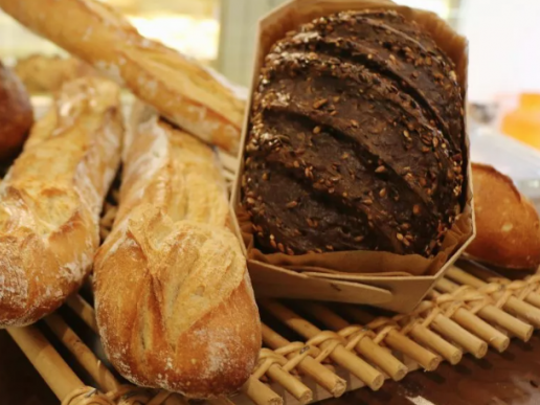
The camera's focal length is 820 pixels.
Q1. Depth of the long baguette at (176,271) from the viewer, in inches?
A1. 18.5 in

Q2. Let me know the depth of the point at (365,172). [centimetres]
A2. 51.8 cm

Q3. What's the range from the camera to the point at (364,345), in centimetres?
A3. 51.2 cm

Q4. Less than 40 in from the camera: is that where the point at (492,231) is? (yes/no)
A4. Yes

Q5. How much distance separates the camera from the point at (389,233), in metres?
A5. 0.506 m

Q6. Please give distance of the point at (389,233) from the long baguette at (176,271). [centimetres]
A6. 13.8 cm

